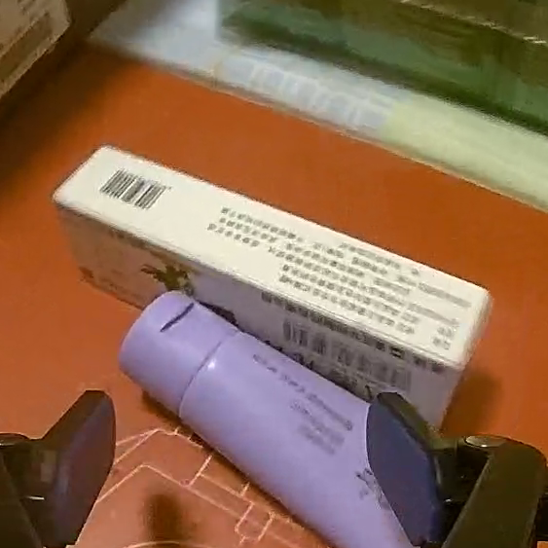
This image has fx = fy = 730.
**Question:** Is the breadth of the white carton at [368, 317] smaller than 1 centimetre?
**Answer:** no

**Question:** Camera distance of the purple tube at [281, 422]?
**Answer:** roughly 17.7 centimetres

